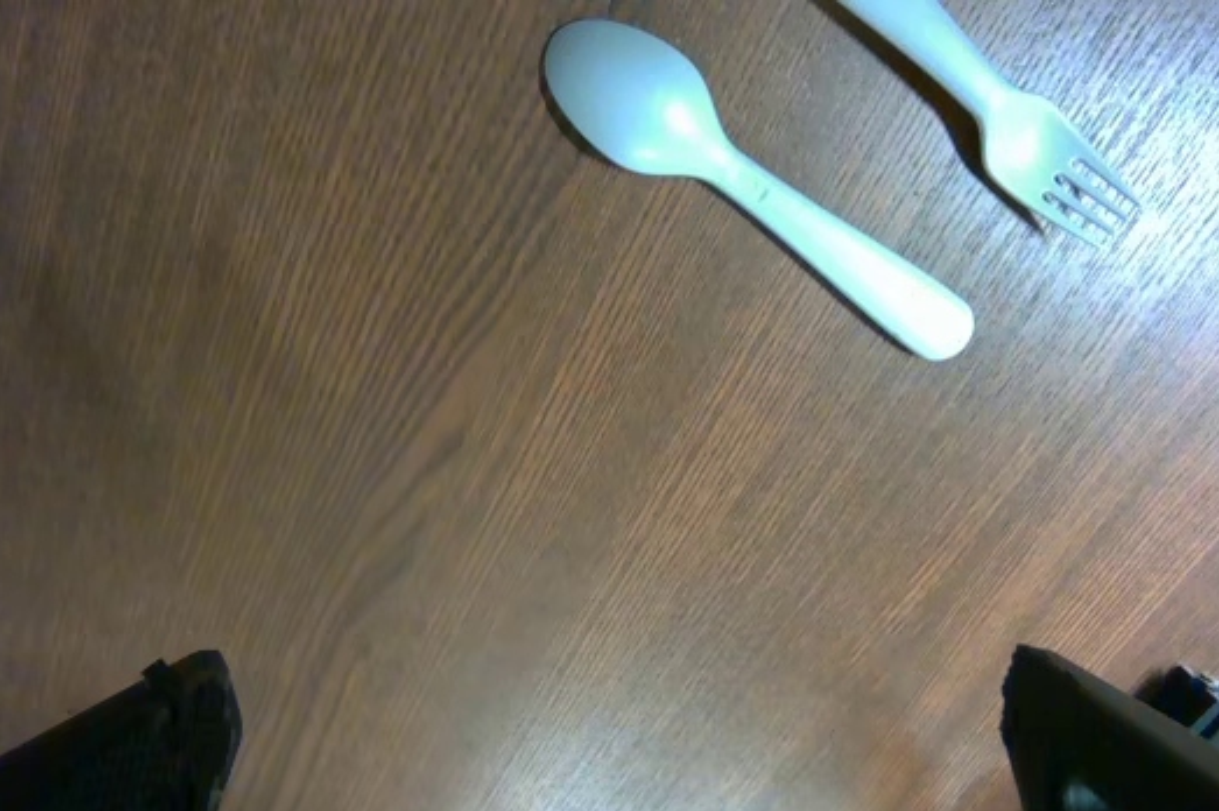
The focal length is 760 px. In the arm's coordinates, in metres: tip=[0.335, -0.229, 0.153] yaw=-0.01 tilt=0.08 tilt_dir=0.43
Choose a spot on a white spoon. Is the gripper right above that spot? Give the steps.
White spoon: at (761, 173)
Going straight down, the gripper lands at: (566, 332)
Gap right in the image ≈ 0.058 m
Gap up in the image ≈ 0.050 m
Image right, in the arm's axes = (cos(yaw), sin(yaw)) = (cos(-0.01), sin(-0.01)) = (1.000, -0.010)
Image up, in the arm's axes = (-sin(yaw), cos(yaw)) = (0.010, 1.000)
Move = gap right * image right + gap up * image up = 0.058 * (1.000, -0.010) + 0.050 * (0.010, 1.000) = (0.059, 0.049) m
Target = tip + move = (0.335, -0.229) + (0.059, 0.049) = (0.394, -0.180) m
Length of the move = sqrt(0.059^2 + 0.049^2) = 0.077 m
Lined up (within 0.02 m)? 0.077 >= 0.02, so no
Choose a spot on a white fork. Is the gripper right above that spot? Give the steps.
White fork: at (1003, 117)
Going straight down, the gripper lands at: (566, 332)
Gap right in the image ≈ 0.127 m
Gap up in the image ≈ 0.066 m
Image right, in the arm's axes = (cos(yaw), sin(yaw)) = (cos(-0.01), sin(-0.01)) = (1.000, -0.010)
Image up, in the arm's axes = (-sin(yaw), cos(yaw)) = (0.010, 1.000)
Move = gap right * image right + gap up * image up = 0.127 * (1.000, -0.010) + 0.066 * (0.010, 1.000) = (0.128, 0.065) m
Target = tip + move = (0.335, -0.229) + (0.128, 0.065) = (0.463, -0.164) m
Length of the move = sqrt(0.128^2 + 0.065^2) = 0.144 m
Lined up (within 0.02 m)? 0.144 >= 0.02, so no
